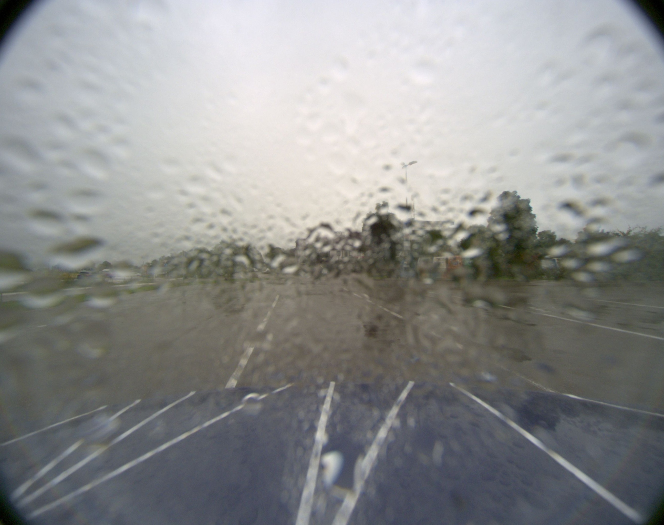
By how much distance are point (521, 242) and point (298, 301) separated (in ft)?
58.9

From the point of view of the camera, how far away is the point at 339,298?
1067cm

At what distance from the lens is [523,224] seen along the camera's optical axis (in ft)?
57.1

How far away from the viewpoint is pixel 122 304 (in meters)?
10.1

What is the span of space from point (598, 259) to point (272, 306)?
1861cm

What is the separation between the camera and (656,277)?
491 inches

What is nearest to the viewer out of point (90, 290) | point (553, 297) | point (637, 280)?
point (553, 297)

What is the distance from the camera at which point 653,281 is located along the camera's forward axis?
12500 mm

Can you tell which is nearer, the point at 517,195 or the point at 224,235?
the point at 517,195

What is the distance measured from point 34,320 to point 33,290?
86.6 feet

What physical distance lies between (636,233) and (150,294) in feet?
93.0

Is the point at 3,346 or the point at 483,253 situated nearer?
the point at 3,346

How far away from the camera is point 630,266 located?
12990mm

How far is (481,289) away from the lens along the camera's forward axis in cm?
1627

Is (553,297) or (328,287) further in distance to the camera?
(328,287)

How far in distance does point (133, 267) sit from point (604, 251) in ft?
181

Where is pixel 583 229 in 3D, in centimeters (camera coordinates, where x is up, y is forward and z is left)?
(634, 4199, -4510)

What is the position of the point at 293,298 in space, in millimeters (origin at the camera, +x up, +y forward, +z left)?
(-1616, 11258, 1896)

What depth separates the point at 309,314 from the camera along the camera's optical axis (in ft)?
25.1

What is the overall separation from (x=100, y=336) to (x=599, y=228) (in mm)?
63476

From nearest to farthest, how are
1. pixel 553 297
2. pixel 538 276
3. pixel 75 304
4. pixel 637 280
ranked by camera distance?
pixel 553 297, pixel 75 304, pixel 637 280, pixel 538 276

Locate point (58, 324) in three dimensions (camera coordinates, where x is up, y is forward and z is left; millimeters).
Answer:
(-1711, 6681, 7880)

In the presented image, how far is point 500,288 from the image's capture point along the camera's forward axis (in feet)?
51.1
